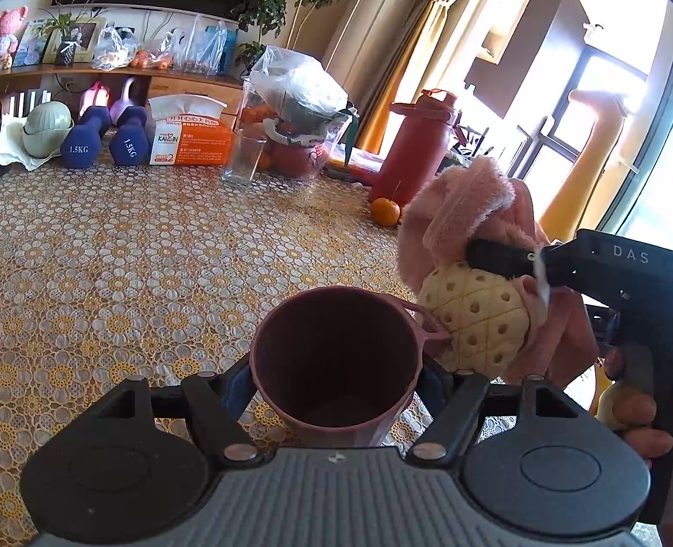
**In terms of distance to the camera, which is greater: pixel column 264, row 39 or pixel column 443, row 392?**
pixel column 264, row 39

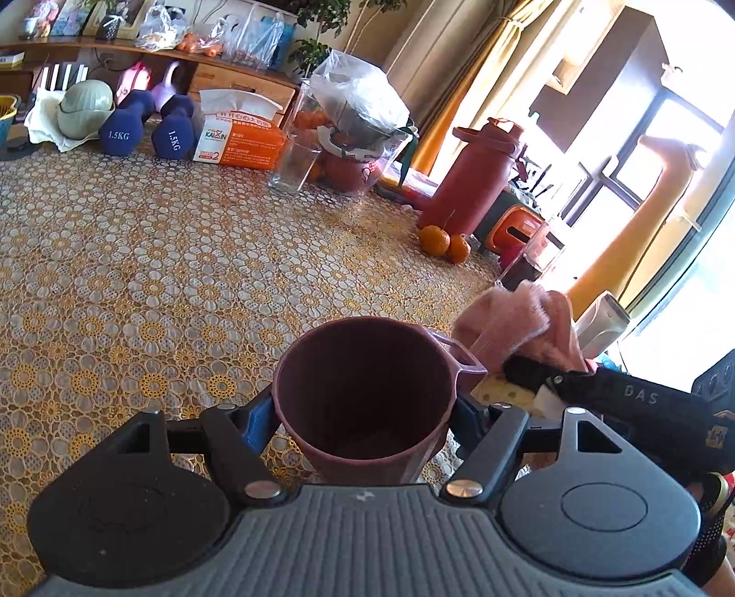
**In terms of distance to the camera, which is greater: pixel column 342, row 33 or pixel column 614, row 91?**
pixel column 614, row 91

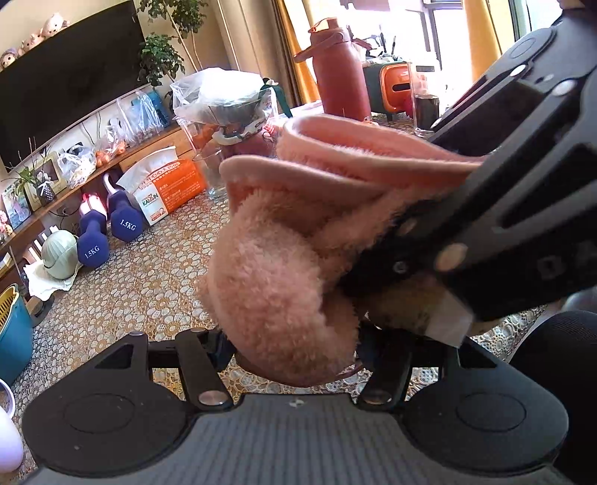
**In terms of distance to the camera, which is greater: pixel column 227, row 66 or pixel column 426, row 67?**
pixel column 227, row 66

